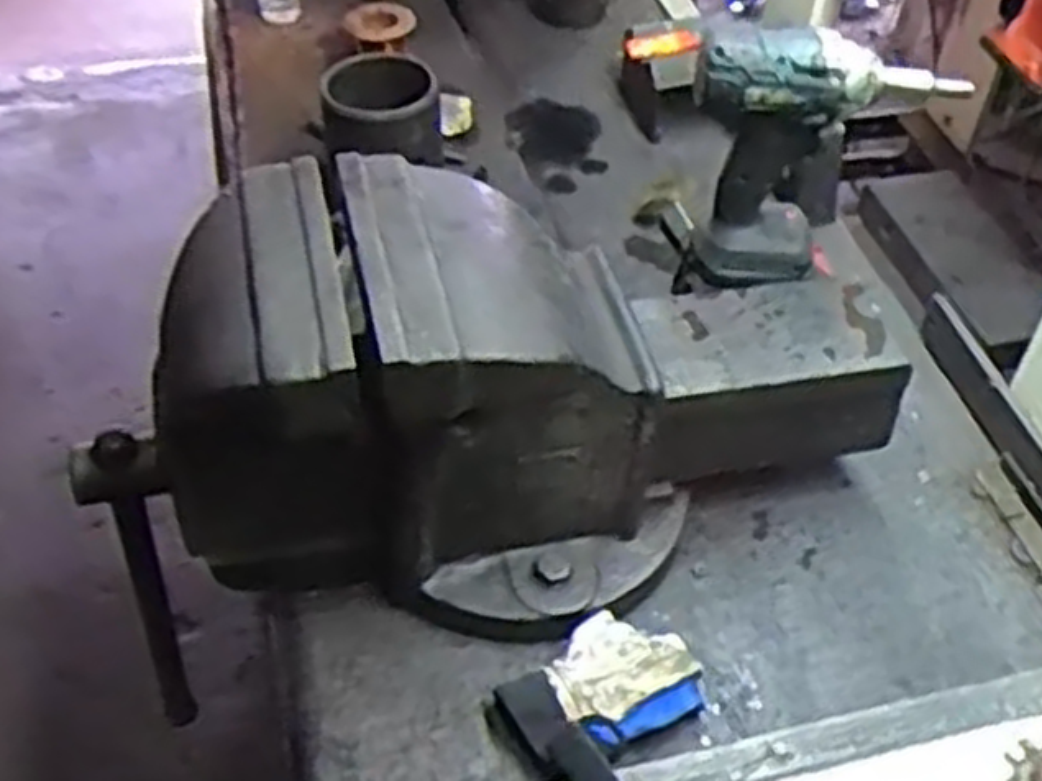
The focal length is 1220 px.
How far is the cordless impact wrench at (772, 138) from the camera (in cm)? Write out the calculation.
Edges: (620, 86), (974, 86)
True span across the line of sight ≈ 26.5 cm
Span in the image = 974 − 620 = 354 px
Depth = focal length × true span ÷ span in the image = 1220 × 26.5 ÷ 354 = 91.3 cm
